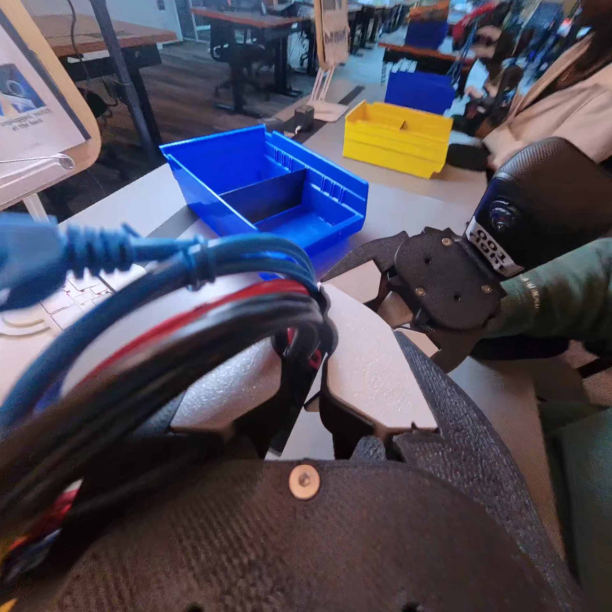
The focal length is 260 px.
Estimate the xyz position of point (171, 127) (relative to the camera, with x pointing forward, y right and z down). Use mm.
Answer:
(2540, -1329, -1770)

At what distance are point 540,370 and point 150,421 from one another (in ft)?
1.798

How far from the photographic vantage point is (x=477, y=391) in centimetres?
31.3

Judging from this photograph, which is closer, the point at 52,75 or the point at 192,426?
the point at 192,426

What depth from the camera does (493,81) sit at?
47.0cm

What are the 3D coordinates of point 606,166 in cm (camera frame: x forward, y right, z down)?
(69.4, 81.2, -37.6)

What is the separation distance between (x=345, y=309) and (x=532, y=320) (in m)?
0.275

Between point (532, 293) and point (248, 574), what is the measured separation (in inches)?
12.86

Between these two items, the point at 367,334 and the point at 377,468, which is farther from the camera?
the point at 367,334

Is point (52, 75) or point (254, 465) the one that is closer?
point (254, 465)

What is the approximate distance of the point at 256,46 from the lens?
2871 millimetres

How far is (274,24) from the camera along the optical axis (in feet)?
7.525

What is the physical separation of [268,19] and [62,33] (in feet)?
6.103

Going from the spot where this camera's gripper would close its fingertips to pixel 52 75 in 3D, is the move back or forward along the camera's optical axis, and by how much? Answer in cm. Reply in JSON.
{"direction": "forward", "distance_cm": 11.3}

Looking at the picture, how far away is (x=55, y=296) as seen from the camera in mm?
334

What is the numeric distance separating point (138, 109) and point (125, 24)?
181.6 centimetres

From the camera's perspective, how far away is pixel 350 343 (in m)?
0.089

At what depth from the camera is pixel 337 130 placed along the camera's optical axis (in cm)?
91.4

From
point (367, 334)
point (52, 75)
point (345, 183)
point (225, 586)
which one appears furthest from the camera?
point (345, 183)

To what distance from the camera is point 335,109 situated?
41.09 inches

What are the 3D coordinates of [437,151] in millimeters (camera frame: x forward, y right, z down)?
(672, 343, -404)

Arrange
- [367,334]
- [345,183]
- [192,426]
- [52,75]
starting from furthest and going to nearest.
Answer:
1. [345,183]
2. [52,75]
3. [367,334]
4. [192,426]

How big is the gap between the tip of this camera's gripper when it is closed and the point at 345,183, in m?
0.357

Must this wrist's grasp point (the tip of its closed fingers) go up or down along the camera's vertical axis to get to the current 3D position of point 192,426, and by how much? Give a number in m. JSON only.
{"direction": "down", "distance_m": 0.039}

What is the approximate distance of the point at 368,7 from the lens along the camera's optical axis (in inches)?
183.75

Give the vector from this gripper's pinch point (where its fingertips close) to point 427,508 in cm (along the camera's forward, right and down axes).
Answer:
(-9.8, 2.2, 4.6)

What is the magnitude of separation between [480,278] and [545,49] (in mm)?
3979
